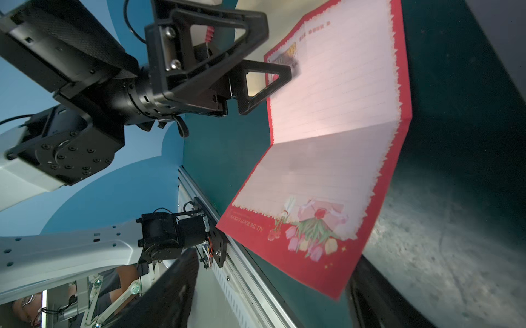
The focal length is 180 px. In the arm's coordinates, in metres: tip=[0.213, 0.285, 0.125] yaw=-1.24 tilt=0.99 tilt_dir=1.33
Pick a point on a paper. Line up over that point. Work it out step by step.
Paper: at (355, 33)
Spot straight below the gripper: (366, 215)
Gap right in the image ≈ -0.007 m
Gap up in the image ≈ 0.155 m
Image right, in the arm's axes = (cos(yaw), sin(yaw)) = (cos(-1.24), sin(-1.24)) = (0.325, -0.946)
Image up, in the arm's axes = (-sin(yaw), cos(yaw)) = (0.946, 0.325)
Move = gap right · image right + gap up · image up = -0.007 · (0.325, -0.946) + 0.155 · (0.946, 0.325) = (0.144, 0.057) m
Target = tip + move = (0.213, 0.285) + (0.144, 0.057) = (0.357, 0.342) m
Length of the move = √(0.144² + 0.057²) = 0.155 m
Already lined up (within 0.02 m)? 0.155 ≥ 0.02, so no
